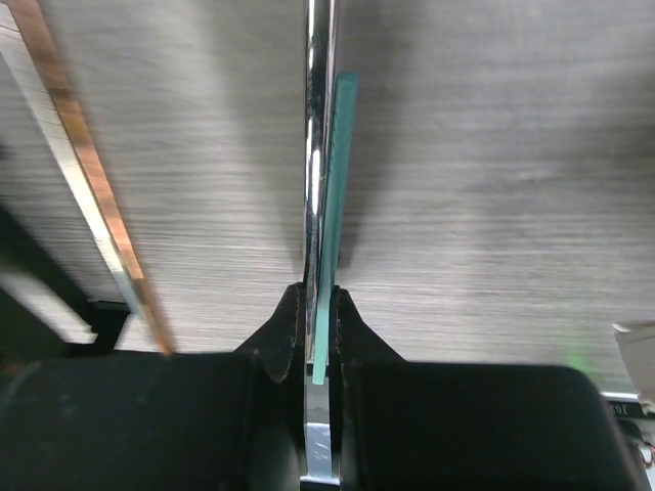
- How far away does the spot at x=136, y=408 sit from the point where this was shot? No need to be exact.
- Approximately 3 centimetres.
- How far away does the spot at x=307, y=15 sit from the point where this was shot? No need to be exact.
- Approximately 8 centimetres.
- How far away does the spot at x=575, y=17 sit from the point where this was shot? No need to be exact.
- Approximately 7 centimetres.
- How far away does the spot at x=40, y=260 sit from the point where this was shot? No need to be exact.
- Approximately 16 centimetres.
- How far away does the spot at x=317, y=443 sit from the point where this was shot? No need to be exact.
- Approximately 40 centimetres.
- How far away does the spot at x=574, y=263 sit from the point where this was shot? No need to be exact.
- Approximately 13 centimetres.
